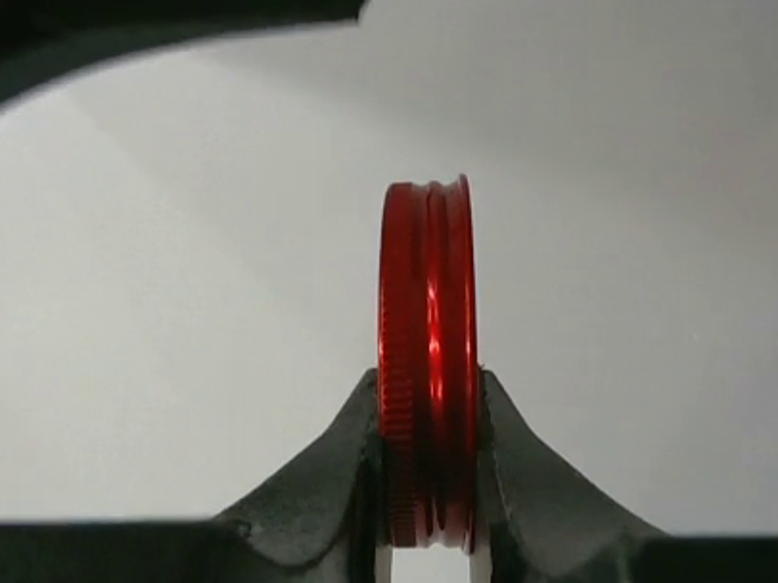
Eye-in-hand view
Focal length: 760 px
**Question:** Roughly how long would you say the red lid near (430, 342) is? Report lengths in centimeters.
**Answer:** 5.5cm

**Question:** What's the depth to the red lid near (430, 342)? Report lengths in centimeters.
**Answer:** 10.2cm

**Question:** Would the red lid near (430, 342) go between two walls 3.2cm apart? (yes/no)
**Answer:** Yes

